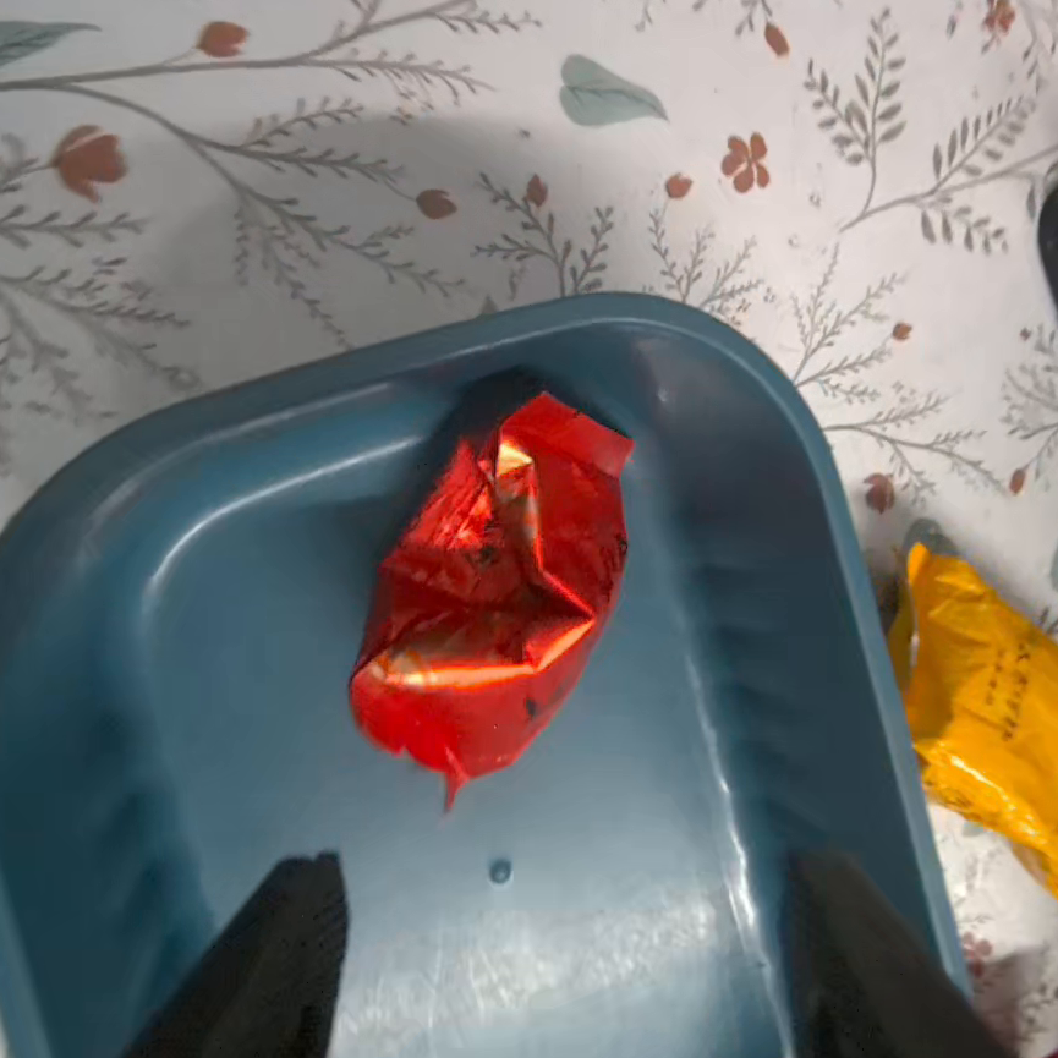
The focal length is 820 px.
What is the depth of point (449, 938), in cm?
20.8
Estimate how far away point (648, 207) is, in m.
0.231
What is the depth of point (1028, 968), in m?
0.259
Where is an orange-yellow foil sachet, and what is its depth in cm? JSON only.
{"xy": [1021, 733], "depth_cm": 21.1}
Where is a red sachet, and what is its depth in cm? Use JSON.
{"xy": [508, 560], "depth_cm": 18.7}
